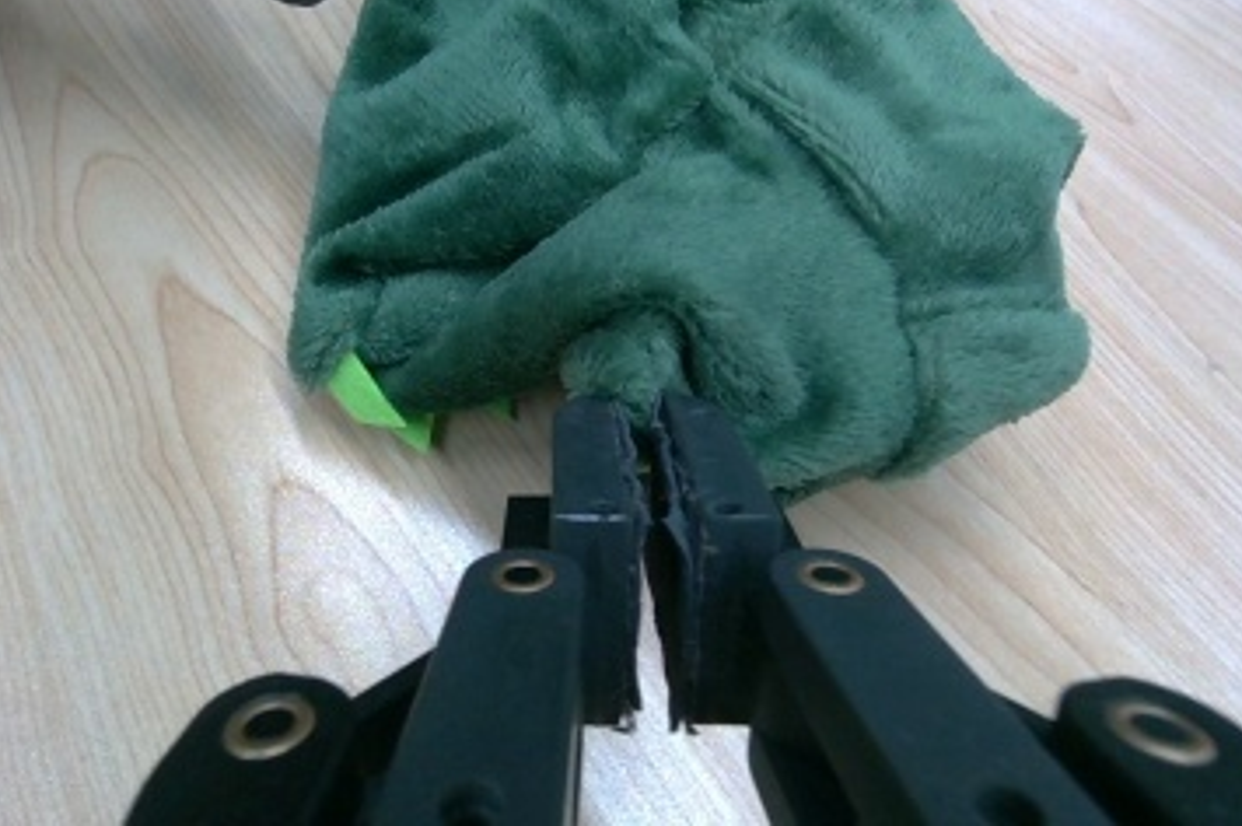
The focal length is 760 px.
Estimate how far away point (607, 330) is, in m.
0.106
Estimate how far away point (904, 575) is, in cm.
15.5
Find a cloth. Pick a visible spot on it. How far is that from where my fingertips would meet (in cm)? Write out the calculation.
Where the fingertips would meet: pixel (629, 449), depth ≈ 11.2 cm
Cloth: pixel (687, 187), depth ≈ 13.4 cm
Forward = object depth − fingertip depth = 13.4 − 11.2 = 2.2 cm
Right of the fingertips ≈ 1.2 cm
Down from the fingertips ≈ -4.5 cm
Straight-line distance = √(forward² + right² + down²) = √(2.2² + 1.2² + (-4.5)²) = 5.2 cm
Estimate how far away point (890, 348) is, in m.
0.132
